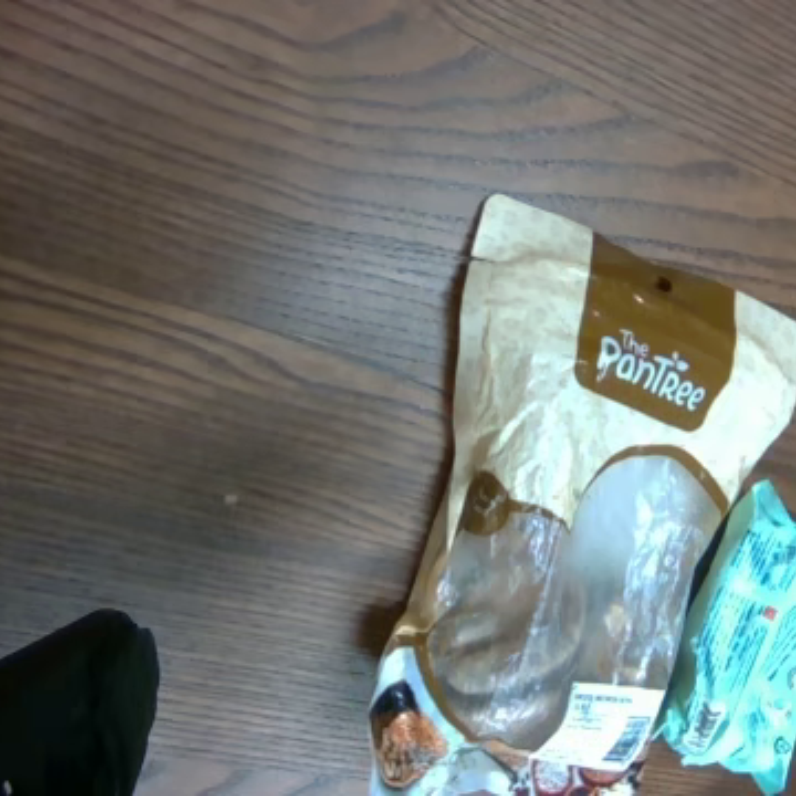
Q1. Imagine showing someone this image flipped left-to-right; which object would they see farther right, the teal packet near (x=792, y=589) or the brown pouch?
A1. The brown pouch.

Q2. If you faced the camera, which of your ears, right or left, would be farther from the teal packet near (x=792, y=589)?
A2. Right.

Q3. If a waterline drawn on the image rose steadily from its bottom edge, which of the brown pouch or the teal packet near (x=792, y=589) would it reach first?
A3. The teal packet.

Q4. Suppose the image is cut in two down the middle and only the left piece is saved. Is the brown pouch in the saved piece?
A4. No.

